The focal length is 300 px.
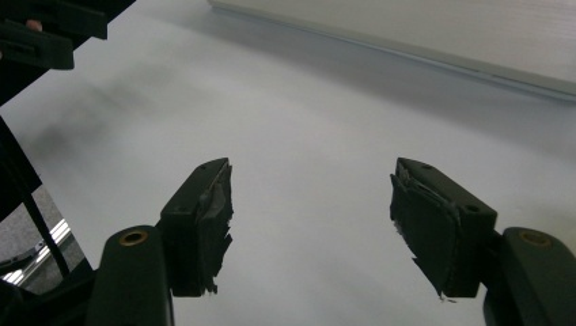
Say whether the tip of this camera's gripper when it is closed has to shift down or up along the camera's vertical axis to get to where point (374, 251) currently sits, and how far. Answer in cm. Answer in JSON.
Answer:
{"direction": "down", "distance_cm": 4.9}

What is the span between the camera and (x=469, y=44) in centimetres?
22.2

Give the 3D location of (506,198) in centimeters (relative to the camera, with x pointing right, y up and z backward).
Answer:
(13.1, -2.2, -17.6)

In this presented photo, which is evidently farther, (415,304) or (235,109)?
(235,109)

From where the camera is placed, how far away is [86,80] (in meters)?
0.390

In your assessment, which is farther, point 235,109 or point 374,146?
point 235,109

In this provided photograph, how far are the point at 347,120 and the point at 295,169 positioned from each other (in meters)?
0.058

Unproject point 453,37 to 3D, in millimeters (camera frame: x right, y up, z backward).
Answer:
(130, 98, -230)

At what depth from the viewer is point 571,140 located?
0.593ft

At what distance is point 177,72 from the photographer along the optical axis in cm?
34.1

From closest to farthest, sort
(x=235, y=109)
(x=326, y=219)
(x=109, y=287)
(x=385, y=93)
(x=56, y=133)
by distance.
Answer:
(x=109, y=287), (x=326, y=219), (x=385, y=93), (x=235, y=109), (x=56, y=133)

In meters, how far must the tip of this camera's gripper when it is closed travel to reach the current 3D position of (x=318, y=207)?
0.100

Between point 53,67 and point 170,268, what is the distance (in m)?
0.215

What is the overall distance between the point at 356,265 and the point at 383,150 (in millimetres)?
85

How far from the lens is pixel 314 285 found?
0.184 meters

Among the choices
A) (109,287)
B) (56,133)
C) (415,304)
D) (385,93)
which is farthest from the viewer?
(56,133)

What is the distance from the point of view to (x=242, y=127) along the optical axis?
0.269 m

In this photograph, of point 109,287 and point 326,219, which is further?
point 326,219

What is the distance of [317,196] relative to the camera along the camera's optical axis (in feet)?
0.699

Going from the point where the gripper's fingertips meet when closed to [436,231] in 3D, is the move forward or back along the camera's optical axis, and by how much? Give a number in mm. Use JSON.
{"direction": "back", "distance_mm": 38}

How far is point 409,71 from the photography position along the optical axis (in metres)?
0.244

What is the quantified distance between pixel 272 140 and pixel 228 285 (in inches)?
4.63

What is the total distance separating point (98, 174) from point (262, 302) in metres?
0.215

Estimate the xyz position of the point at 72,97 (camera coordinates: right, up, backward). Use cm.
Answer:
(-27.8, 8.5, -37.9)

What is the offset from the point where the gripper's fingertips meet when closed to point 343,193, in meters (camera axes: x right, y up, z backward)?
(0.030, -0.015, -0.096)

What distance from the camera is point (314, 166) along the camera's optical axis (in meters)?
0.226

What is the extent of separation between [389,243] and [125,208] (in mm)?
220
